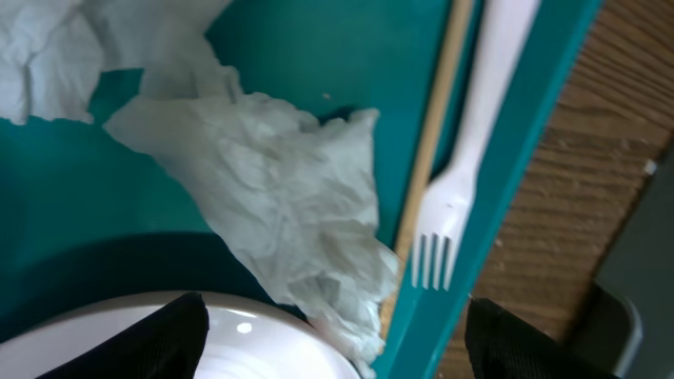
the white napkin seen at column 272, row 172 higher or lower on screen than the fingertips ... Higher
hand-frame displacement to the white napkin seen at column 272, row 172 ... Left by 2.0 cm / up by 3.0 cm / forward by 2.8 cm
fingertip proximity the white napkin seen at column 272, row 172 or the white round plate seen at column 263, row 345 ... The white napkin
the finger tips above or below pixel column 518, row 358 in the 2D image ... Above
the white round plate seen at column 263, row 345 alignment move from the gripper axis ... Left by 3.3 cm / down by 6.1 cm
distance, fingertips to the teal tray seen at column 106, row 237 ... 9.2 cm
